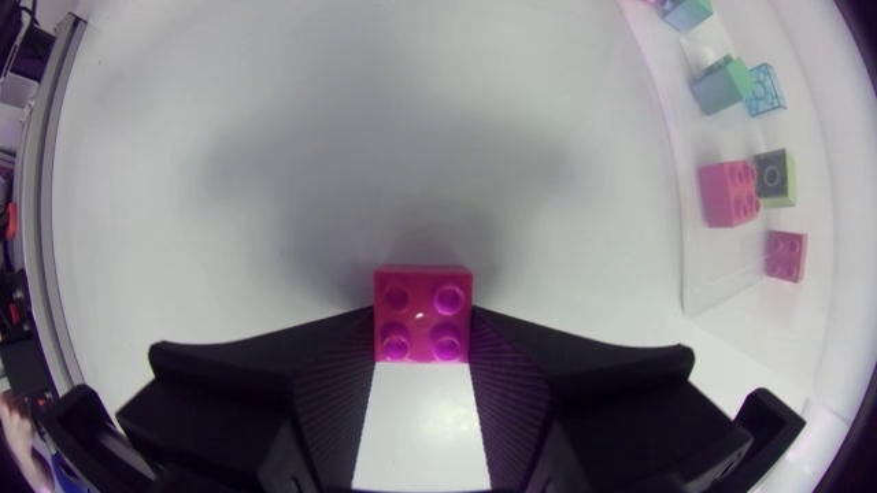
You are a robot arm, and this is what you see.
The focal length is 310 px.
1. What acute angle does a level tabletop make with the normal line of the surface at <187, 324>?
90°
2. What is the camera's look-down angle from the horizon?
86°
